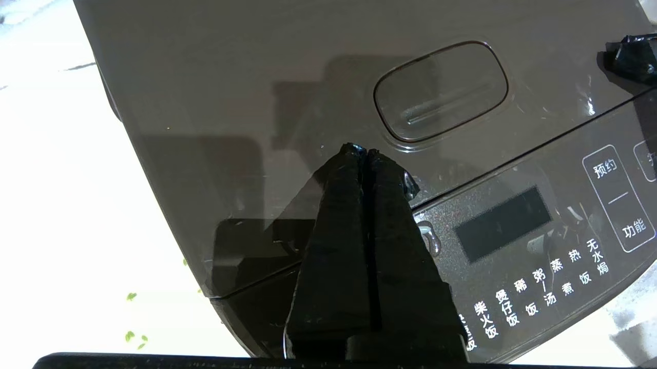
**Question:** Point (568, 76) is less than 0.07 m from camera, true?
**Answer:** No.

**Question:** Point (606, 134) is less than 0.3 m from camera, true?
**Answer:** Yes.

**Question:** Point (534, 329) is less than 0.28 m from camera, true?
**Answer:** Yes.

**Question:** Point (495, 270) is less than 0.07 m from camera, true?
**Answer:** No.

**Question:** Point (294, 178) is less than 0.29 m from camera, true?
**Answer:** Yes.

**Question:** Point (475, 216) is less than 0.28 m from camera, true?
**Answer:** Yes.

